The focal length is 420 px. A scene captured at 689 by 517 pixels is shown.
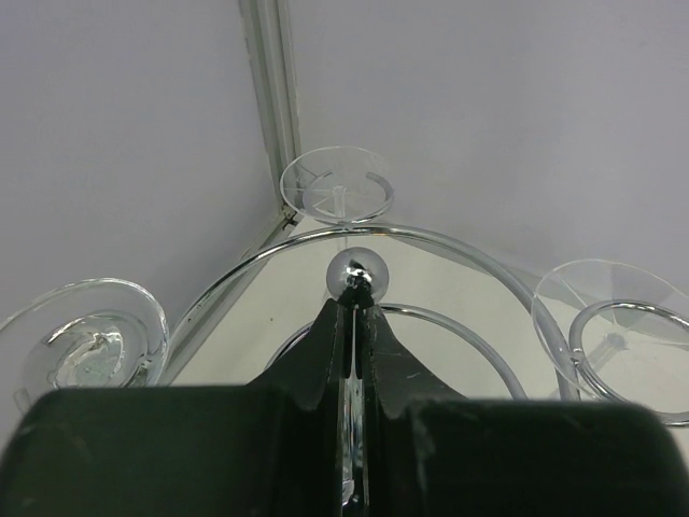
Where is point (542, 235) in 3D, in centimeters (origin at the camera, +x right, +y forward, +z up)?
(20.4, 44.5, 2.5)

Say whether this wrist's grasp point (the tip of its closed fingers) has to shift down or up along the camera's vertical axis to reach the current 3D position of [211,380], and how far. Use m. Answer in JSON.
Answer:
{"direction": "down", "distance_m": 0.095}

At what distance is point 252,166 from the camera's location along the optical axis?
493 mm

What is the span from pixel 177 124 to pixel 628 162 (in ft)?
1.28

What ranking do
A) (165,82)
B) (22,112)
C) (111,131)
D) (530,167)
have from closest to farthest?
1. (22,112)
2. (111,131)
3. (165,82)
4. (530,167)

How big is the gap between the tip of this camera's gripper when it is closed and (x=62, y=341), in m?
0.11

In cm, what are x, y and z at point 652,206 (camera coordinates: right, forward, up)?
(26.7, 36.7, 4.7)

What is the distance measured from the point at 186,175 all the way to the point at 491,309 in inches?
13.25

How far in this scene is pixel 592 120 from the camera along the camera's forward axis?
34.2cm

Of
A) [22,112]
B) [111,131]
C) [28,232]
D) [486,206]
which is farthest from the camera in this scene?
[486,206]

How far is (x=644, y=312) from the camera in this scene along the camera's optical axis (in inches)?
5.70

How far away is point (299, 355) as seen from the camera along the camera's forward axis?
3.73 inches

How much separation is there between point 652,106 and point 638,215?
0.10m

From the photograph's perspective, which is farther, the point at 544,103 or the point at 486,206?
the point at 486,206

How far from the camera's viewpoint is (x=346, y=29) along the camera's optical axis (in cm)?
39.0

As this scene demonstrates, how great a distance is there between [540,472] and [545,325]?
0.415 feet

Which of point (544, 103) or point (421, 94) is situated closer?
point (544, 103)

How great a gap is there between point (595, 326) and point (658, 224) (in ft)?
0.99

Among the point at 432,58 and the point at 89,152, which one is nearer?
the point at 89,152

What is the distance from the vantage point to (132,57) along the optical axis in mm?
308

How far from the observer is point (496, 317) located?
17.23 inches

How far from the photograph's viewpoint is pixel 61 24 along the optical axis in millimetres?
258

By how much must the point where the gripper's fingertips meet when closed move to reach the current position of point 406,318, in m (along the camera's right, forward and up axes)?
(0.058, 0.289, -0.042)

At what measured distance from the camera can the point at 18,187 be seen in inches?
10.57

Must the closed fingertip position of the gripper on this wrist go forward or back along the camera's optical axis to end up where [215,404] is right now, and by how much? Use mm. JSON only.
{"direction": "back", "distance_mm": 116}

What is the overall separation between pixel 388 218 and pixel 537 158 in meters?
0.20

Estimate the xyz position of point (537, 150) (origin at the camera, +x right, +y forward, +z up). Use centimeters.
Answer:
(17.2, 38.3, 10.0)
